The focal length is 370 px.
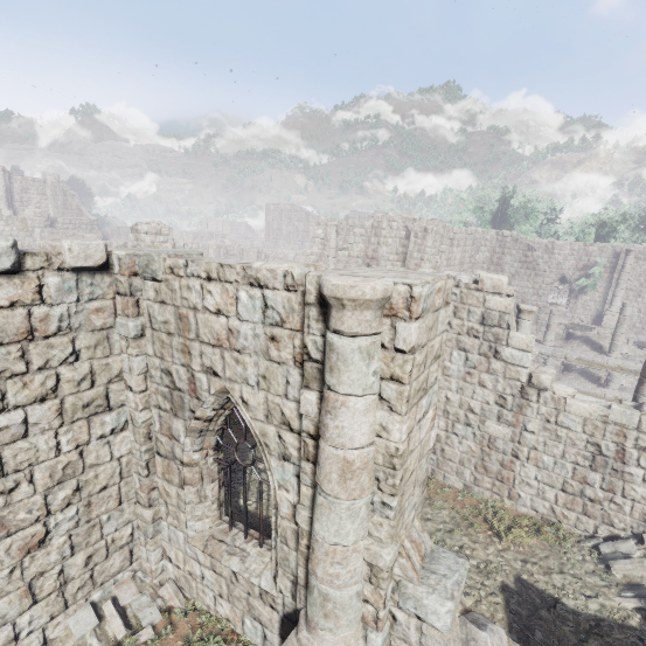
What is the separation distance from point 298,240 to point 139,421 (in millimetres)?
53125

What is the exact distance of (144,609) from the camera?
681 centimetres

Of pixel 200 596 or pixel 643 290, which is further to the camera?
pixel 643 290

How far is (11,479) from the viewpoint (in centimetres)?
539

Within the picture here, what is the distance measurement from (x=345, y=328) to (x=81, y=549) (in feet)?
21.0

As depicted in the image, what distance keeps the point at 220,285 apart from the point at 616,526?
412 inches

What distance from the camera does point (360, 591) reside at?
4.37m

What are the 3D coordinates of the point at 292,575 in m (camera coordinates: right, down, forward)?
(-0.45, 3.81, 5.48)

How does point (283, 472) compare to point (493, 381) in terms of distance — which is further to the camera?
point (493, 381)

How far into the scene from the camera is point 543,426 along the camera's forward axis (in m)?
9.09

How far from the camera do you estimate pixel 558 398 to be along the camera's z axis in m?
8.83

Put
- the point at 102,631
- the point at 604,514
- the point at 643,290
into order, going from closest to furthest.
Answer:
the point at 102,631 < the point at 604,514 < the point at 643,290

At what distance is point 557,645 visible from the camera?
6.33 meters

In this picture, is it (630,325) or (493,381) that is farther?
(630,325)

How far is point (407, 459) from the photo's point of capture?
4093 mm

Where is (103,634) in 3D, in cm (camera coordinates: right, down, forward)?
(-380, 542, 636)

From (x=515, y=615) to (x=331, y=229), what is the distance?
25.4m

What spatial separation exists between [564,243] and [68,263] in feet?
122

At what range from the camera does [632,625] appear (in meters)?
6.69

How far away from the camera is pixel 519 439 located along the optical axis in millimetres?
9462

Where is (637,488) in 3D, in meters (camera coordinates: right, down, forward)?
(7.19, 3.80, 8.16)

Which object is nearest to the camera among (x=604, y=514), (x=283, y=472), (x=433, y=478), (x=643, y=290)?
(x=283, y=472)

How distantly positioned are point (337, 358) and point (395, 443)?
1.11 metres
